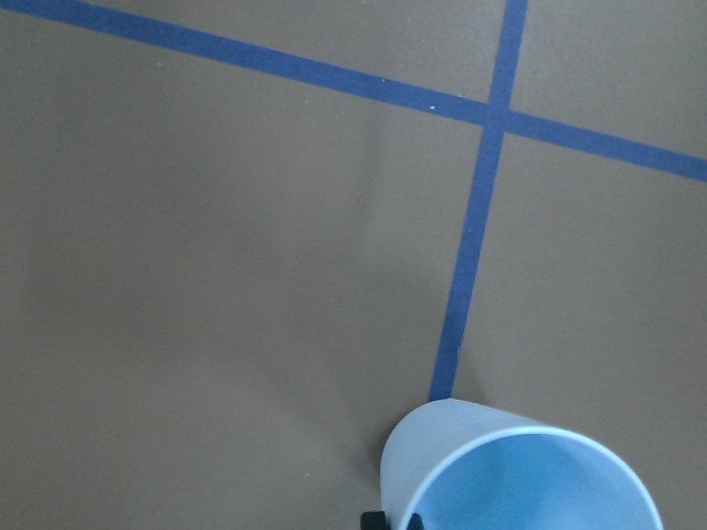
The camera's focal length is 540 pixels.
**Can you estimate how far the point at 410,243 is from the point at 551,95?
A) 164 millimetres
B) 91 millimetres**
B

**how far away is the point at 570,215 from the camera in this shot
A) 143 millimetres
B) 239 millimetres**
B

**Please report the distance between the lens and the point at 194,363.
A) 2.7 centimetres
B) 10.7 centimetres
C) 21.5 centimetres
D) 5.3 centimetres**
C

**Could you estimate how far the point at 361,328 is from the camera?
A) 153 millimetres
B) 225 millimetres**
B

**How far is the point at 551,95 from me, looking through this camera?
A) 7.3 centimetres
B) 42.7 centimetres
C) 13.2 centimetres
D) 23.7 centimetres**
D

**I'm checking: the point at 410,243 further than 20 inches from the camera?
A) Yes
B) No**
B

